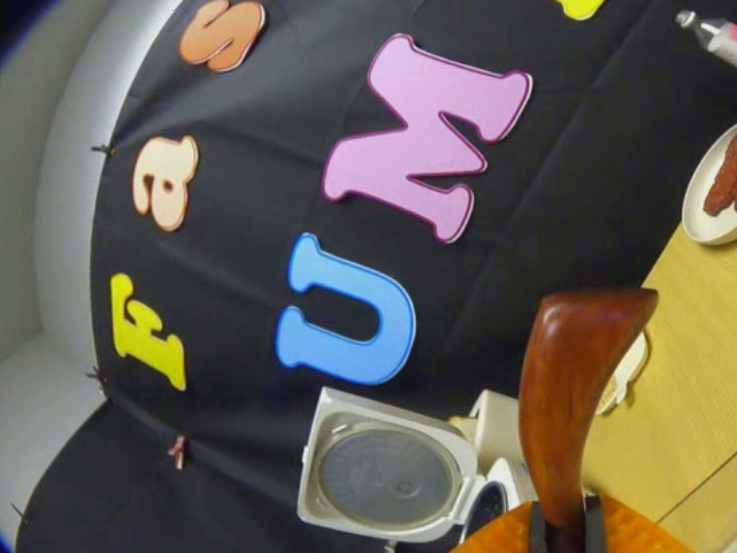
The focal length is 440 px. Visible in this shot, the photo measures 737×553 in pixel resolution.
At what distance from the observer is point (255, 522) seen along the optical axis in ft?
3.578

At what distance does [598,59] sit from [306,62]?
563 mm

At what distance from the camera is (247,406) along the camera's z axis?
105.5 cm

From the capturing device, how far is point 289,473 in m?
1.039

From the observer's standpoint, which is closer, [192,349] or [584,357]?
[584,357]

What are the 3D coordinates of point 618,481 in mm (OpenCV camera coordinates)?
(299, 308, 436)

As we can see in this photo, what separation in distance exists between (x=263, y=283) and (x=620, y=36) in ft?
2.964

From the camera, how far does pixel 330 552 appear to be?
1.033 metres

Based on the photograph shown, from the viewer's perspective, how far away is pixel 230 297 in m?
1.015

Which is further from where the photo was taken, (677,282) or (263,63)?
(263,63)

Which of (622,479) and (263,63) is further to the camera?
(263,63)

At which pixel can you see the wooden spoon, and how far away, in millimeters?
(567, 395), 90 millimeters

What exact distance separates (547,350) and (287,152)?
2.814 ft

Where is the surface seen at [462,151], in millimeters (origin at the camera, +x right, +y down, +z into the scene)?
(152, -254, 738)

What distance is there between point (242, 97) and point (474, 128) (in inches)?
21.01

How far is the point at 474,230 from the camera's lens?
780mm

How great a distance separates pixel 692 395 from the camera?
0.358m

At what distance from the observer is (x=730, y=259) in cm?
37.5
